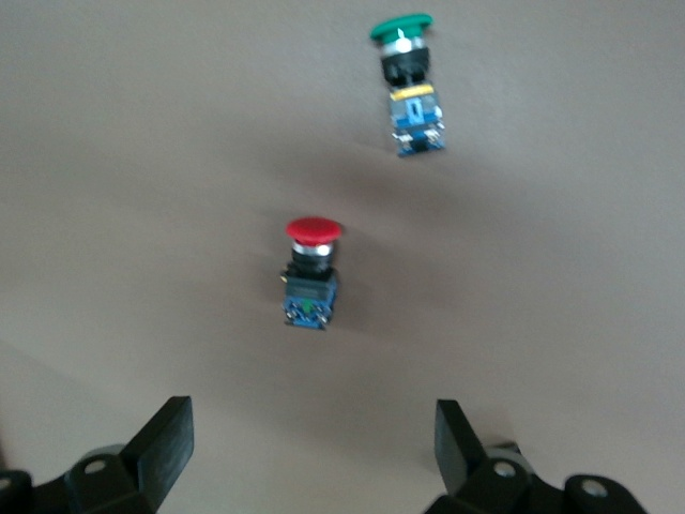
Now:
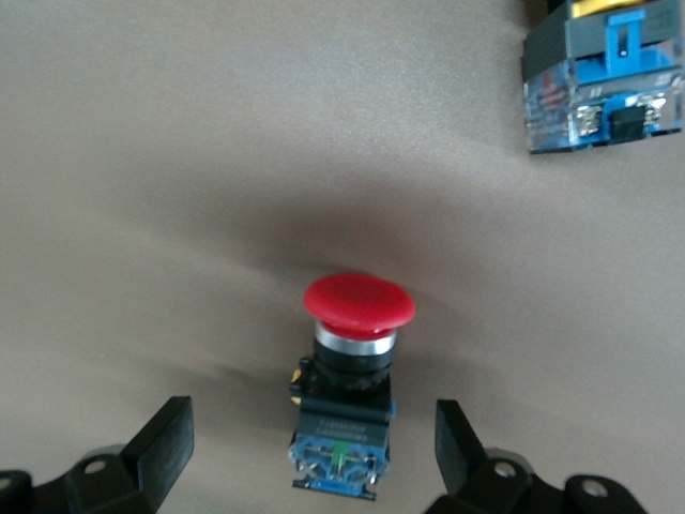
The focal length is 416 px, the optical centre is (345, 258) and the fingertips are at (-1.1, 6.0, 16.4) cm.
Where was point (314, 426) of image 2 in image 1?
[293, 291]
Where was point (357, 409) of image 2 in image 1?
[313, 282]
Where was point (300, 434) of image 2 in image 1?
[286, 295]
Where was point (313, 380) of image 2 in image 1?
[292, 269]
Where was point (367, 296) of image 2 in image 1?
[318, 226]
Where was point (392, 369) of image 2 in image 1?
[331, 265]
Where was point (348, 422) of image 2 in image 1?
[309, 288]
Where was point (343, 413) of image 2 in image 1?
[306, 284]
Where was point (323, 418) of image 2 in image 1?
[297, 287]
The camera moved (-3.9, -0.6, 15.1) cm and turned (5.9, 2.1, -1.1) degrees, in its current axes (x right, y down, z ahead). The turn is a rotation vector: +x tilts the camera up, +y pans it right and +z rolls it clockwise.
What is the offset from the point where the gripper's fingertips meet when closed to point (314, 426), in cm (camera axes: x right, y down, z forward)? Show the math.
Match in image 1: (293, 291)
Lens distortion: small
Without the rotation = (293, 291) rotated by (-5.9, -2.1, 1.1) degrees = (276, 334)
Parallax in y = 334 - 426 = -92 px
Pixels from centre = 334 - 258 = 76 px
Depth = (focal length * move down - pixels from centre * move ahead) / parallax = (416 * (-0.6) - 76 * 15.1) / (-92) = (-249.6 - 1147.6) / (-92) = -1397.2 / (-92) = 15.2 cm
Right of the camera = (x - centre x) * depth / focal length = (314 - 345) * 15.2 / 416 = -1.1 cm
Down from the camera = (y - centre y) * depth / focal length = (426 - 258) * 15.2 / 416 = 6.1 cm
From the fingertips = (right, down, depth) - fingertips = (-1.1, 6.1, 15.2) - (-1.1, 6.0, 16.4) = (0.0, 0.1, -1.2) cm
Would the fingertips close on that exact spot? yes
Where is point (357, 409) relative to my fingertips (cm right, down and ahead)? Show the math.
Match in image 1: (313, 282)
Lens distortion: small
Without the rotation = (313, 282) rotated by (-5.9, -2.1, 1.1) degrees = (296, 325)
Parallax in y = 325 - 409 = -84 px
Pixels from centre = 325 - 258 = 67 px
Depth = (focal length * move down - pixels from centre * move ahead) / parallax = (416 * (-0.6) - 67 * 15.1) / (-84) = (-249.6 - 1011.7) / (-84) = -1261.3 / (-84) = 15.0 cm
Right of the camera = (x - centre x) * depth / focal length = (357 - 345) * 15.0 / 416 = 0.4 cm
Down from the camera = (y - centre y) * depth / focal length = (409 - 258) * 15.0 / 416 = 5.4 cm
From the fingertips = (right, down, depth) - fingertips = (0.4, 5.4, 15.0) - (-1.1, 6.0, 16.4) = (1.5, -0.6, -1.4) cm
Would the fingertips close on that exact spot? yes
